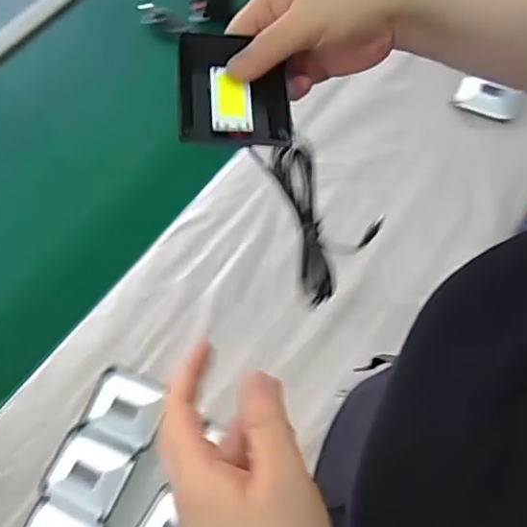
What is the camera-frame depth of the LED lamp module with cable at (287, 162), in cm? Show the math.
Opposite edges: (230, 34), (312, 304)
Physical span across the line of sight ≈ 20.0 cm
Apparent span = √((312 − 230)² + (304 − 34)²) = 282 px
Focal length ≈ 580 px
Distance from the camera = focal length × physical span ÷ apparent span = 580 × 20.0 ÷ 282 = 41.1 cm
